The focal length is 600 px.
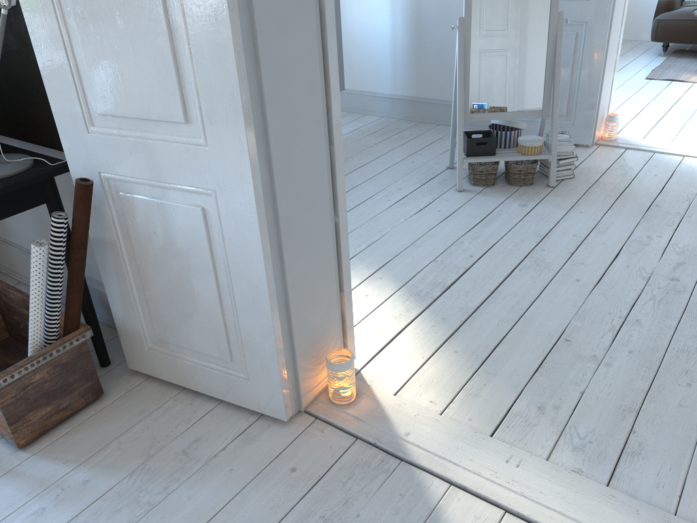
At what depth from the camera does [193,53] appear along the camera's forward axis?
1378 mm

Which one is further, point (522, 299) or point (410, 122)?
point (410, 122)

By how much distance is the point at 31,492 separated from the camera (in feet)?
5.61

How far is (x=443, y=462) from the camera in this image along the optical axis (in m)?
1.71

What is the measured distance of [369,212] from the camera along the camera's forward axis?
3.25 metres

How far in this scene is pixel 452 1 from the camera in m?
4.16

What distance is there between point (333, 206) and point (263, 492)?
0.84 m

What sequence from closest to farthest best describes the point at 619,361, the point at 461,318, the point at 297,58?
the point at 297,58 < the point at 619,361 < the point at 461,318

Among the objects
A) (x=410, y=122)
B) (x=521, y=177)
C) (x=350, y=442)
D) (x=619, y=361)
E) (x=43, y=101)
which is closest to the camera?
(x=350, y=442)

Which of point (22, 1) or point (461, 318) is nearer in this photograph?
point (22, 1)

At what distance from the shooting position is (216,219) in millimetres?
1605

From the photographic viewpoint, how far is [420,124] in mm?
4609

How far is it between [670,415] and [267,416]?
4.05 feet

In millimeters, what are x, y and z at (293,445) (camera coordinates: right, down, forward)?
(-166, 519, 1809)

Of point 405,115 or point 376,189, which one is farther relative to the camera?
point 405,115

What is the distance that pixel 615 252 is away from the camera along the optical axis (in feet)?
8.95

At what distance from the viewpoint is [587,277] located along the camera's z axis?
2555mm

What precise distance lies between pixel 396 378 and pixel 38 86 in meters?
1.49

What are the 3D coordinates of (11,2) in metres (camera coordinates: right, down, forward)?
(-0.89, -0.71, 1.59)

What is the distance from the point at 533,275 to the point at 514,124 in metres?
1.22

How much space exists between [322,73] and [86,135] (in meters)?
0.68

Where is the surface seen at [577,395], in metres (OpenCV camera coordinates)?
(0.73, 0.39, 1.93)

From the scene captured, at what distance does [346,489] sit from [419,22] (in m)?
3.66
